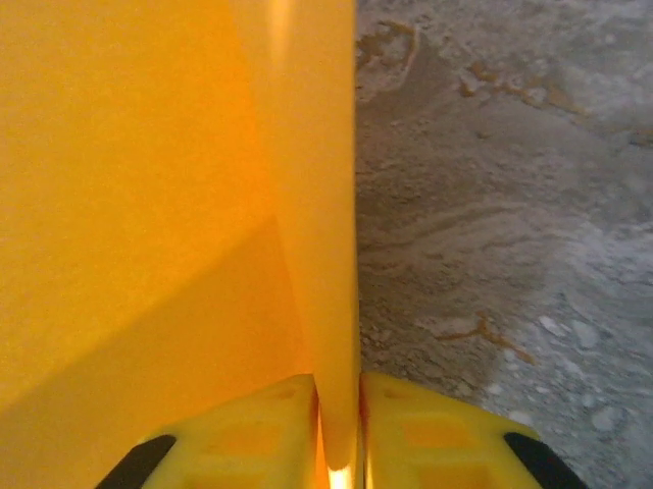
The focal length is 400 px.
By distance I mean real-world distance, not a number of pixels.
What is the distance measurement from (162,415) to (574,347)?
0.105 meters

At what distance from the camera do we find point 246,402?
7.5 centimetres

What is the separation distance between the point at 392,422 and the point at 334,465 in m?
0.022

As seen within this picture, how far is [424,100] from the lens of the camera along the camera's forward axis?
0.089 m

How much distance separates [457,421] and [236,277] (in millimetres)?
64

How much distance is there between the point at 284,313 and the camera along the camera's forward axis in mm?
106

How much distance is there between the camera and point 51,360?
0.374 feet

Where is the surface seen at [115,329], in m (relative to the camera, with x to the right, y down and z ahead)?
(-0.061, 0.024, 0.112)

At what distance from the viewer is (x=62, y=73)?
102mm

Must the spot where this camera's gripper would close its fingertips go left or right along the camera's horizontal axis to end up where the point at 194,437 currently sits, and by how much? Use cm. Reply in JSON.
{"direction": "left", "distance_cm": 2.3}

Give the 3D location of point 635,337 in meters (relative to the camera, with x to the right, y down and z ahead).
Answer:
(0.055, 0.017, 0.072)

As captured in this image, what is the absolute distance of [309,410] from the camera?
0.238 ft

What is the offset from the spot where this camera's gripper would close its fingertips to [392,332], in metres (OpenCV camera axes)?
(0.014, -0.012, 0.010)

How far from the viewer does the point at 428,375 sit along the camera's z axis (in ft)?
0.323

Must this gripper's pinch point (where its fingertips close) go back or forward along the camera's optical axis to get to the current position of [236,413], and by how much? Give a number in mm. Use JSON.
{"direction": "back", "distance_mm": 22}

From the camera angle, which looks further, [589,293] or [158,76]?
[158,76]

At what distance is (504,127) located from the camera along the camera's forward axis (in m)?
0.080

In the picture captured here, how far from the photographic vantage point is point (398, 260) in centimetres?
9.9

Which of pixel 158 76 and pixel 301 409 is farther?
pixel 158 76

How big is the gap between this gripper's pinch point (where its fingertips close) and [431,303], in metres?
0.031

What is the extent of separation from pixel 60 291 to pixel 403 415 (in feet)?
0.327

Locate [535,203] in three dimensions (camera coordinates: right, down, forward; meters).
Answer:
(0.040, -0.008, 0.079)

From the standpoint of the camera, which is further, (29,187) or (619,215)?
(29,187)

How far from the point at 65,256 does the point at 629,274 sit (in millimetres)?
133

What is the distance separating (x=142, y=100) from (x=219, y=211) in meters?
0.034
